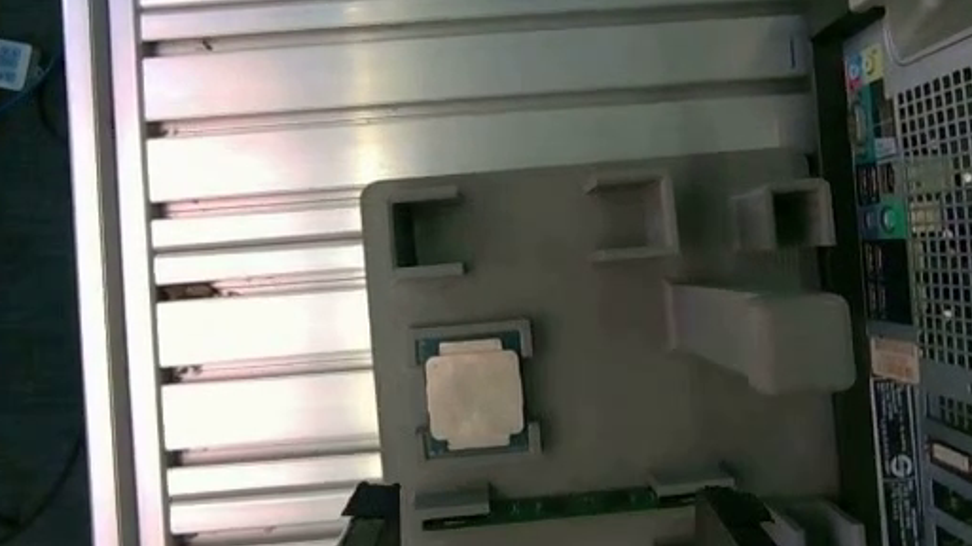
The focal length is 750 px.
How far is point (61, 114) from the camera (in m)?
1.167
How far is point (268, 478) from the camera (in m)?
0.356
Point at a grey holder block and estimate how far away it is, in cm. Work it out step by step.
Pixel: (785, 344)
Edges: (756, 389), (763, 292)
Size in the image = √((763 − 756)² + (389 − 292)²) = 97 px
Real size ≈ 2.9 cm
Distance from the camera = focal length × real size ÷ size in the image = 750 × 2.9 ÷ 97 = 22.4 cm
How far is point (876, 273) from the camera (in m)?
0.336
